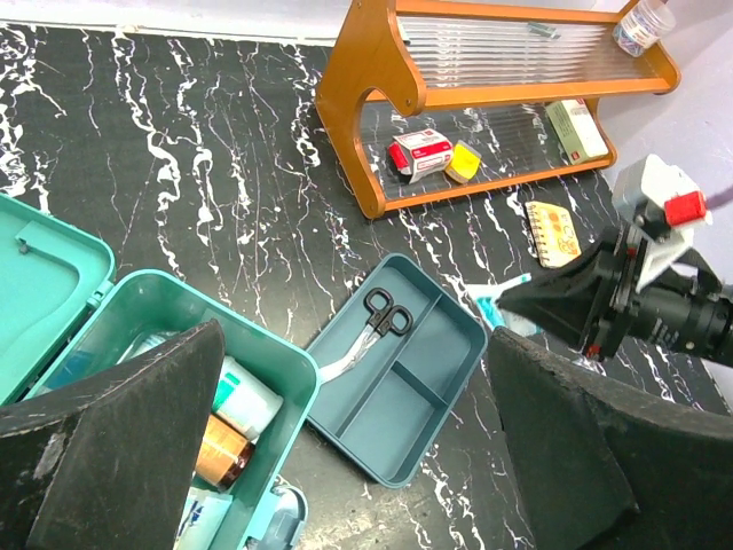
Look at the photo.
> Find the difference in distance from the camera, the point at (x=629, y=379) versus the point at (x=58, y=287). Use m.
roughly 0.304 meters
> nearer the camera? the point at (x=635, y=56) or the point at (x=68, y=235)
the point at (x=68, y=235)
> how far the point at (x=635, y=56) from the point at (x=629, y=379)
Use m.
roughly 0.469 meters
